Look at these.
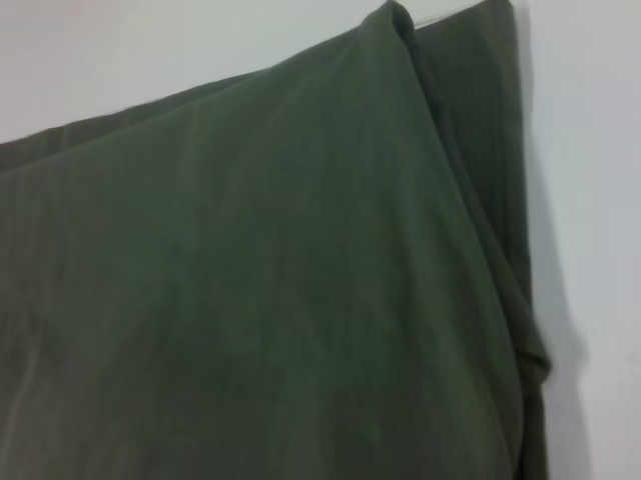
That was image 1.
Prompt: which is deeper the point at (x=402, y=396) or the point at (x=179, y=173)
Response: point at (x=179, y=173)

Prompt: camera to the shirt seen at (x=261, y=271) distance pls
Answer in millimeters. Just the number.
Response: 267

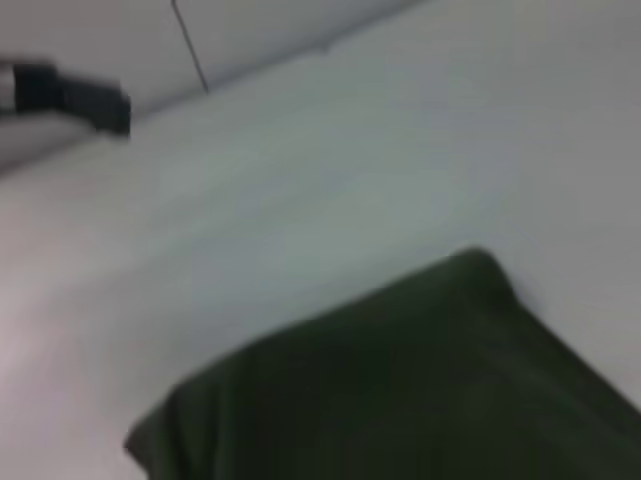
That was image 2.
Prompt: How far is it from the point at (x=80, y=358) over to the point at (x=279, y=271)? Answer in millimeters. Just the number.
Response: 153

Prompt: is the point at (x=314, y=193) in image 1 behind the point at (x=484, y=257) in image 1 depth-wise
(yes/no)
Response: Yes.

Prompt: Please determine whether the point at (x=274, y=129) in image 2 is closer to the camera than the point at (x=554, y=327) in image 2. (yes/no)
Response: No.

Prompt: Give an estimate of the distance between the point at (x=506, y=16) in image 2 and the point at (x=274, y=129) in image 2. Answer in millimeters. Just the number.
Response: 347

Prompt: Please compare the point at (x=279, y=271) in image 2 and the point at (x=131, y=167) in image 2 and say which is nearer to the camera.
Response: point at (x=279, y=271) in image 2

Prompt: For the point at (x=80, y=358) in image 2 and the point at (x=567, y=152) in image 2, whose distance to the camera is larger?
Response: point at (x=567, y=152) in image 2

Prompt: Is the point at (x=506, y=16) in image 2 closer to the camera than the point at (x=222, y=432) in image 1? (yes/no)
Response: No.

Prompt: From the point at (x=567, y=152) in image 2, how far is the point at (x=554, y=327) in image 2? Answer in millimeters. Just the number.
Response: 203

